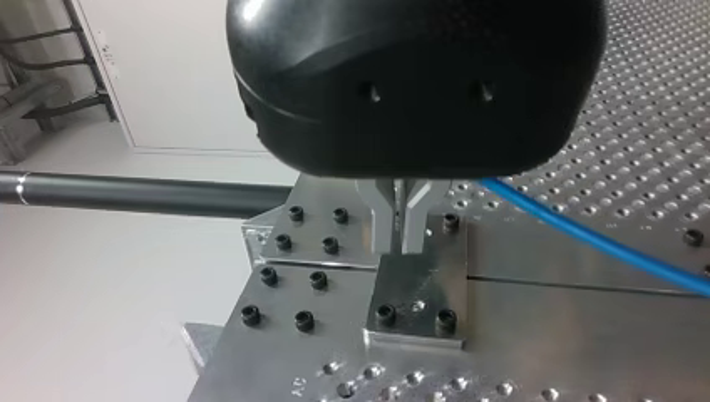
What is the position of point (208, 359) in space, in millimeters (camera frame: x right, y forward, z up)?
(-79, 263, -73)

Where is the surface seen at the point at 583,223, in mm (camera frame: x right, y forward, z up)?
(139, 318, -4)

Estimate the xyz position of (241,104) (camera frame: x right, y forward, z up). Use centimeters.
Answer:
(-36.9, 158.3, 34.9)

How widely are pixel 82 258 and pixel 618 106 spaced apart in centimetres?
133.4

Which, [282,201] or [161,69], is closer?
[282,201]

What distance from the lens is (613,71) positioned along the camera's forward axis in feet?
1.63

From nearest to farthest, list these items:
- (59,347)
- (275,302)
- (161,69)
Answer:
(275,302) < (59,347) < (161,69)

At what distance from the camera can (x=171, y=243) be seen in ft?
4.52

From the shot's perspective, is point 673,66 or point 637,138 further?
point 673,66

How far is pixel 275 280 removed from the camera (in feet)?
0.96

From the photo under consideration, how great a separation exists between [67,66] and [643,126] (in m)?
1.98

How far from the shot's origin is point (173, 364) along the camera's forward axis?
3.449ft

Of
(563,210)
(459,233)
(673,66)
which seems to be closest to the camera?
(459,233)

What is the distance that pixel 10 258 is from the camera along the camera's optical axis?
1.37 meters

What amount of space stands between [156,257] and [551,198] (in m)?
1.20

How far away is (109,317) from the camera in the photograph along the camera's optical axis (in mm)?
1178

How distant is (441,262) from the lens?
29.1cm

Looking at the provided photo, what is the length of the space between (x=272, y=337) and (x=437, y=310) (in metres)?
0.09

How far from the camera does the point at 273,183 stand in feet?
5.09

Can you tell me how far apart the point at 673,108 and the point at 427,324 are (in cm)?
32.6

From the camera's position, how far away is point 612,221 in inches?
12.54

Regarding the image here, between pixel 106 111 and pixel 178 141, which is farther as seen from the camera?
pixel 106 111

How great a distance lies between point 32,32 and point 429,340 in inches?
80.44
